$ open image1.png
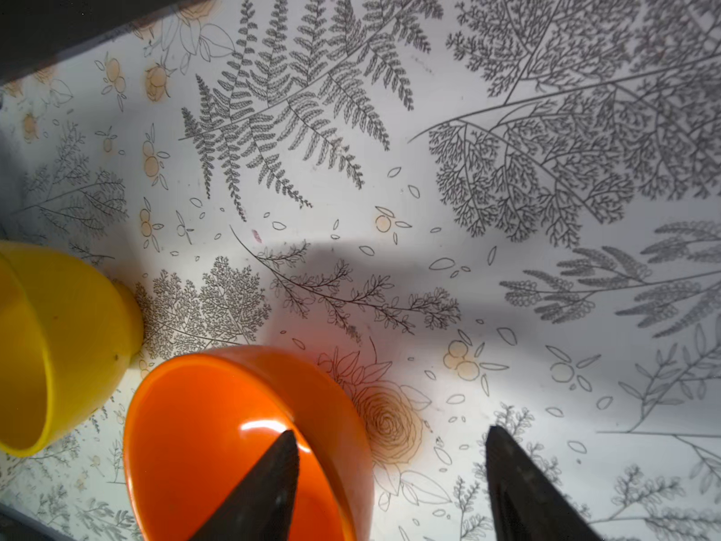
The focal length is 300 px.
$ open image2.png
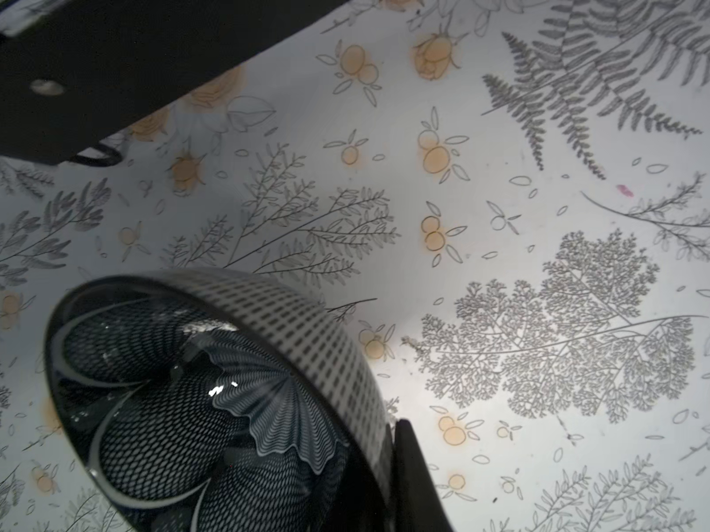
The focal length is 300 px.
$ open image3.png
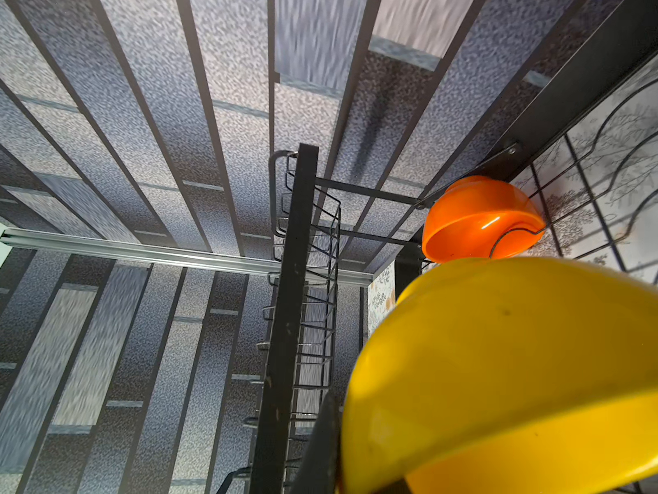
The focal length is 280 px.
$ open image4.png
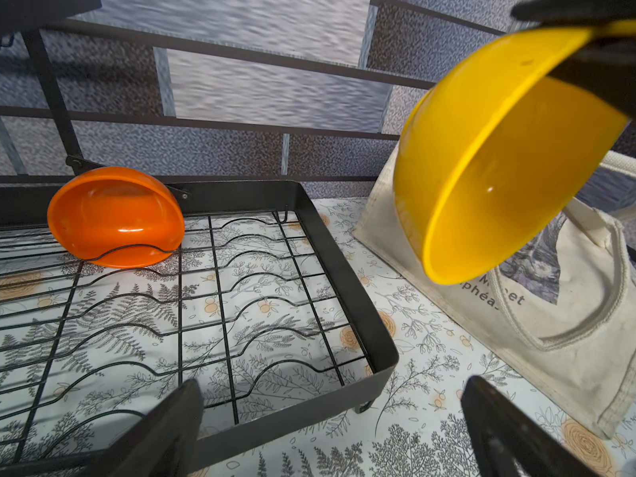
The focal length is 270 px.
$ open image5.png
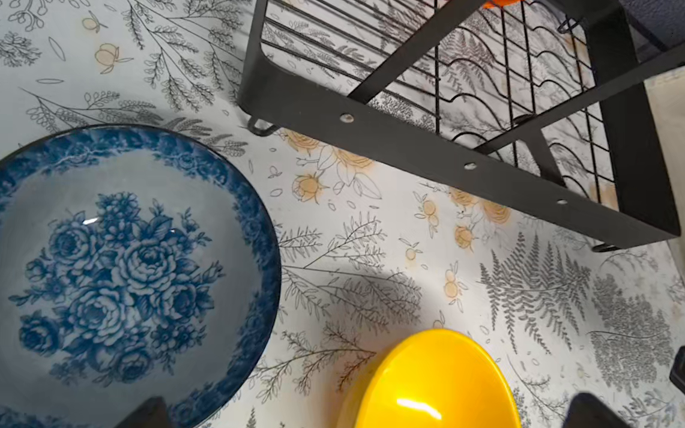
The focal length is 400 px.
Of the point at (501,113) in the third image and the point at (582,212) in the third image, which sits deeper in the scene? the point at (501,113) in the third image
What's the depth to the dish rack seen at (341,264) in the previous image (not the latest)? 29.6cm
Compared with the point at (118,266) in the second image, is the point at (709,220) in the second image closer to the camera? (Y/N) Y
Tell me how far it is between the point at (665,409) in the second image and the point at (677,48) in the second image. 15.5cm
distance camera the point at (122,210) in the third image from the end 63.7cm
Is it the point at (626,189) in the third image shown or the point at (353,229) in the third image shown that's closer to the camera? the point at (626,189) in the third image shown
